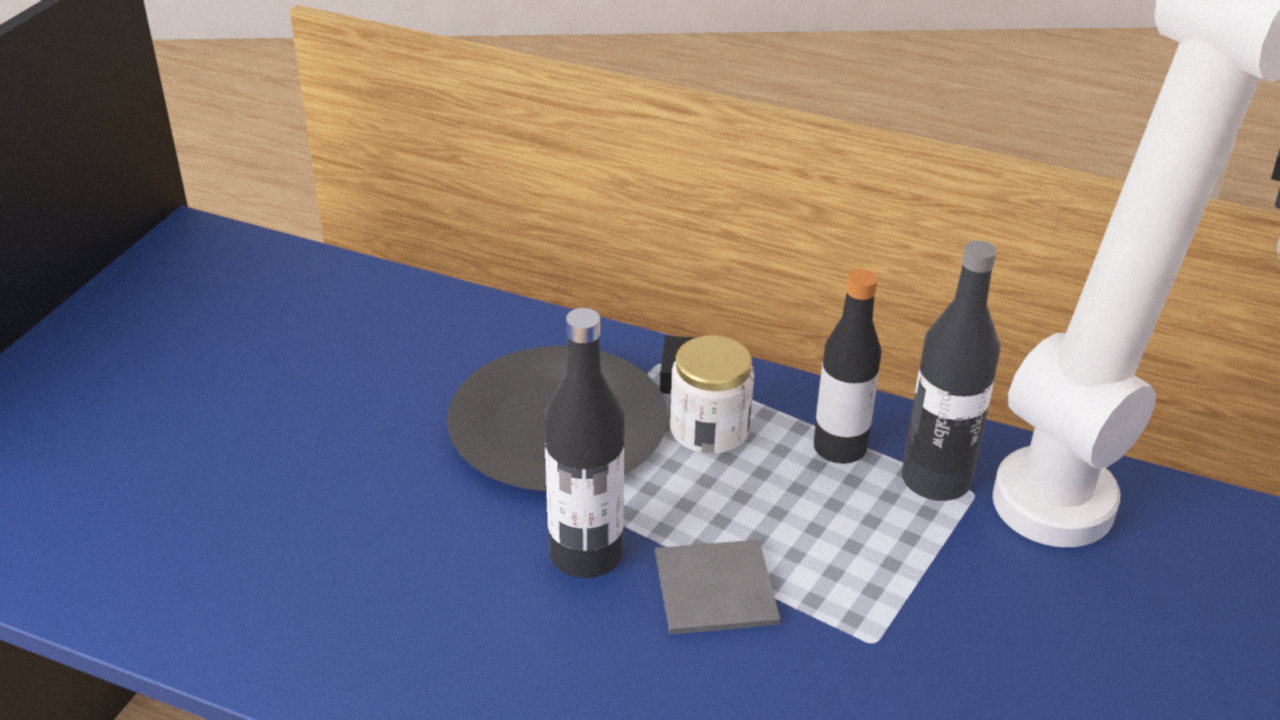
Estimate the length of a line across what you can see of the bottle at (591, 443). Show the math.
True size ≈ 7.4 cm
Edge pixels: (545, 443), (623, 443)
Size in the image = 623 − 545 = 78 px
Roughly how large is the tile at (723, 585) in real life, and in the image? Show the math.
True size ≈ 10.7 cm
Edge pixels: (662, 591), (769, 581)
Size in the image = √((769 − 662)² + (591 − 581)²) = 107 px
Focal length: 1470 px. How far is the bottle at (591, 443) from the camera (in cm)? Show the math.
Depth = focal length × true size / size in the image = 1470 × 7.4 / 78 = 139.5 cm
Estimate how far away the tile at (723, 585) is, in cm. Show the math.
Depth = focal length × true size / size in the image = 1470 × 10.7 / 107 = 147.0 cm
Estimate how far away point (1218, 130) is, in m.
1.283
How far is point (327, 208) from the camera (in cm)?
236.3
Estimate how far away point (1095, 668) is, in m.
1.397
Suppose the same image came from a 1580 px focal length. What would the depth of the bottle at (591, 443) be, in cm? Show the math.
Depth = focal length × true size / size in the image = 1580 × 7.4 / 78 = 149.9 cm
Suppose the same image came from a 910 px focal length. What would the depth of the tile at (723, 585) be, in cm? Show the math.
Depth = focal length × true size / size in the image = 910 × 10.7 / 107 = 91.0 cm
